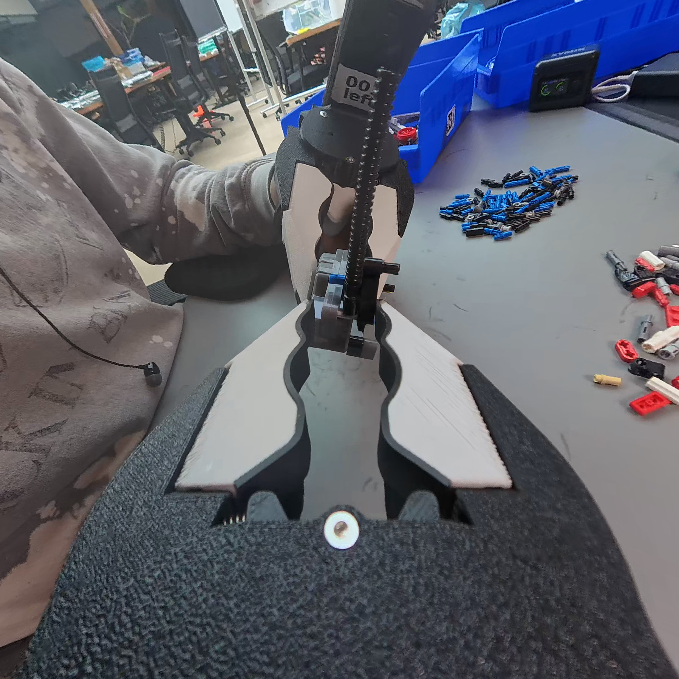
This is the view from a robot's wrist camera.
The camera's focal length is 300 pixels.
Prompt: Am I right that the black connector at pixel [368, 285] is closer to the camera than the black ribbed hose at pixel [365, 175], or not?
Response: No

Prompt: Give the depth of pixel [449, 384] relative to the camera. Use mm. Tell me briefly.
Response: Pixel [449, 384] lies at roughly 87mm from the camera.

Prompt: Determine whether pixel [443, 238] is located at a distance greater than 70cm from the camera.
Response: No

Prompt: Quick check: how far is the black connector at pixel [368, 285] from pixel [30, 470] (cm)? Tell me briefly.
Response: A straight line from the black connector at pixel [368, 285] to pixel [30, 470] would be 23.6cm long.

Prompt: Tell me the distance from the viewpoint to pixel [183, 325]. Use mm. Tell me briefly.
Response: From the viewpoint of this photo, pixel [183, 325] is 352mm away.

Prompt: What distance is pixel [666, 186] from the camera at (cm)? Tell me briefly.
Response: The depth of pixel [666, 186] is 27.5cm.

